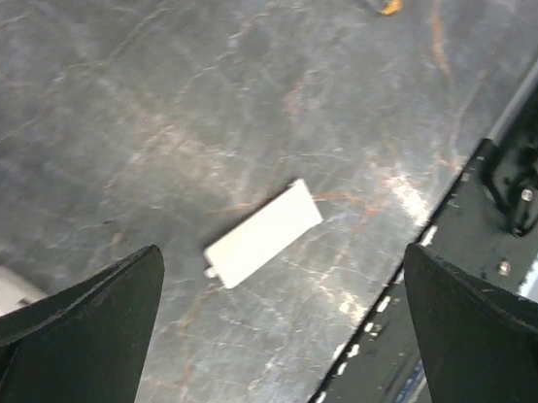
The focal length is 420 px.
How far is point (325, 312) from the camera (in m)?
0.24
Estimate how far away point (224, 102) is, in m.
0.19
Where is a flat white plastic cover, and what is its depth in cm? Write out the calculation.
Position in the image: (263, 233)
Opposite edges: (207, 276), (312, 197)
Size in pixels = sqrt((312 - 207)^2 + (276 - 197)^2) = 131 px
Physical size ≈ 6.6 cm
Depth = focal length * physical size / size in pixels = 420 * 6.6 / 131 = 21.2 cm
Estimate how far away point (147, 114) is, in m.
0.17
